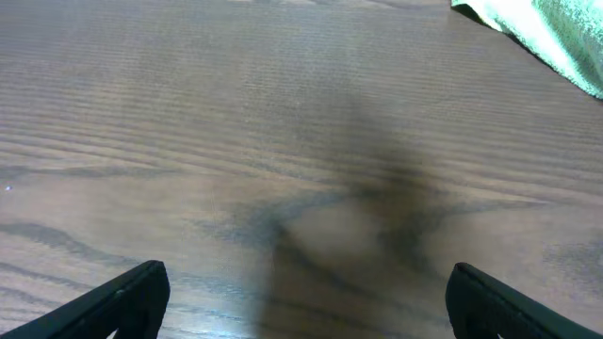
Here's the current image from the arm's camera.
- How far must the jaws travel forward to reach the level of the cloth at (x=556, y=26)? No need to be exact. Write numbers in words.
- One hundred ninety-three millimetres.
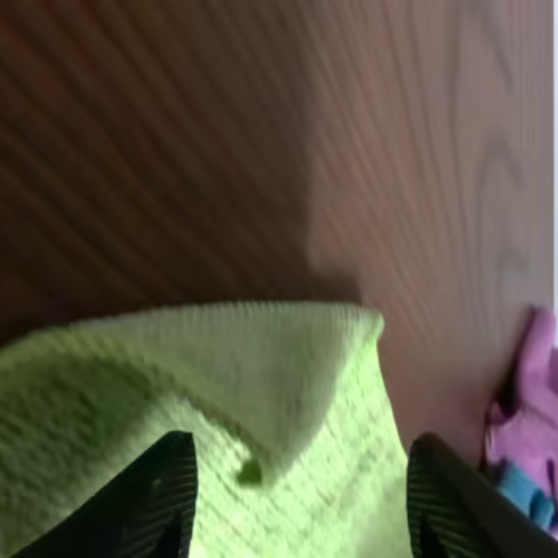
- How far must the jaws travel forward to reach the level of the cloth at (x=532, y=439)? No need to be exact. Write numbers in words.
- Two hundred forty-four millimetres.
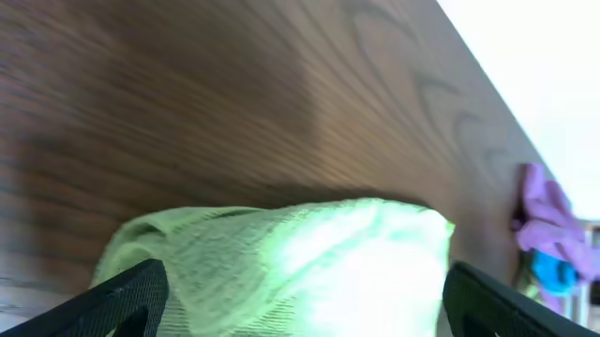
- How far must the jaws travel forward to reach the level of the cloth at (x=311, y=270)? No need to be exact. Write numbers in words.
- Sixty-six millimetres.
